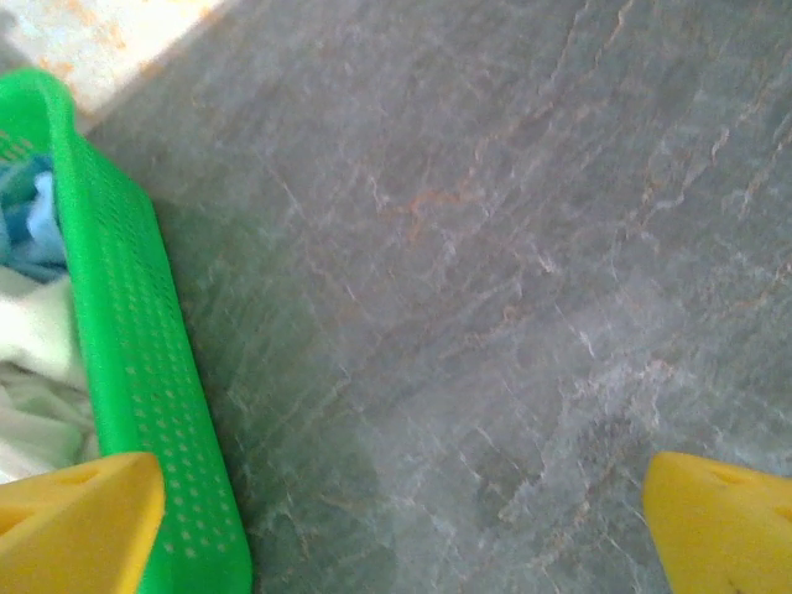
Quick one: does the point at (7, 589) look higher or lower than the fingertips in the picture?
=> Lower.
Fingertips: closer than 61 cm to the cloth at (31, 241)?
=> Yep.
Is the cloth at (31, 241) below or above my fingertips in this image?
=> Above.
